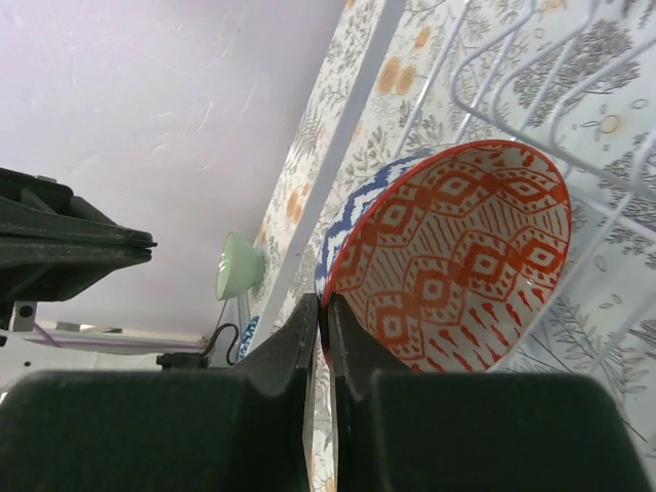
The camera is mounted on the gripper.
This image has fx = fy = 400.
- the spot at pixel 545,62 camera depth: 23.5 centimetres
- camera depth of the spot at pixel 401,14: 41.2 centimetres
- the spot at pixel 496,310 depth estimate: 18.9 centimetres
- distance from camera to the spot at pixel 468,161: 16.3 centimetres
